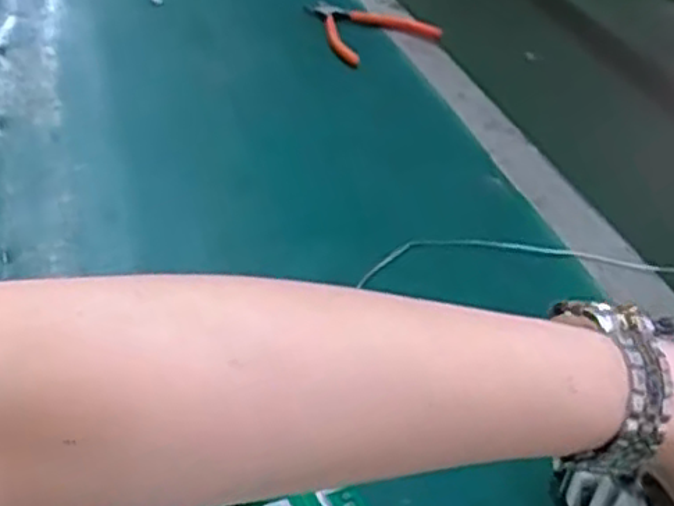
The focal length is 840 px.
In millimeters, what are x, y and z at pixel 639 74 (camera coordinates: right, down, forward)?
(435, -257, 1218)

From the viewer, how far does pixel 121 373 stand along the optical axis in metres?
0.21

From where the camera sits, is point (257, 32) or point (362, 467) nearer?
point (362, 467)

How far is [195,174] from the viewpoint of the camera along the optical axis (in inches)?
25.63

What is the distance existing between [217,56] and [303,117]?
186mm

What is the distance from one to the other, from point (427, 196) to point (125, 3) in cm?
46.5

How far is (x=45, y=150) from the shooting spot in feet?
2.00

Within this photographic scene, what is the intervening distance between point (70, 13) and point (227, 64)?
16.5 centimetres

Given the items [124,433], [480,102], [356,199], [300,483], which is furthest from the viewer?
[480,102]

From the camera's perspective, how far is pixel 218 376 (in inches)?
8.73

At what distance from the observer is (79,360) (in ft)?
0.68

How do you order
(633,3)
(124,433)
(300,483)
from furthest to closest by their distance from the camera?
(633,3)
(300,483)
(124,433)

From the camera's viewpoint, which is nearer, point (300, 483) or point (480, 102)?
point (300, 483)

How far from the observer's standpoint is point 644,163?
1.25m

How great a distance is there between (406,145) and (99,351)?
473 millimetres

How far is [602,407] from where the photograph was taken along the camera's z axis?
25.0 cm

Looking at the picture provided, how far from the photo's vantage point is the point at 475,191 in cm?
62.3

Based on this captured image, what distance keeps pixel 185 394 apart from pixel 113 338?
24mm

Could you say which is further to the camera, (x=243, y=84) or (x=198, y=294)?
(x=243, y=84)

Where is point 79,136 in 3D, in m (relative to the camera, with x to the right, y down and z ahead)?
(-0.193, -0.087, 0.623)

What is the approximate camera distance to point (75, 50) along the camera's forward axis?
763 millimetres

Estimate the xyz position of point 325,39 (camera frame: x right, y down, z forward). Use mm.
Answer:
(-11, -213, 839)

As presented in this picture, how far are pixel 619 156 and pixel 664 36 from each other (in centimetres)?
18.1
